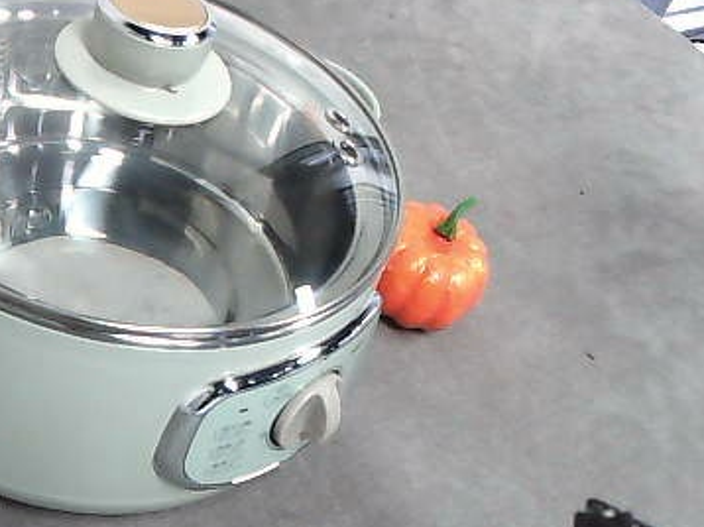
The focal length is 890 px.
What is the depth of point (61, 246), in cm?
50.0
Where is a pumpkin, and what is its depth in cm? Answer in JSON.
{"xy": [433, 268], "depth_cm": 52.1}
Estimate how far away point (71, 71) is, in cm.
33.8
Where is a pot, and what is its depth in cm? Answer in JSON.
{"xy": [28, 372], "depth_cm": 32.0}
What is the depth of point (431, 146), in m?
0.695
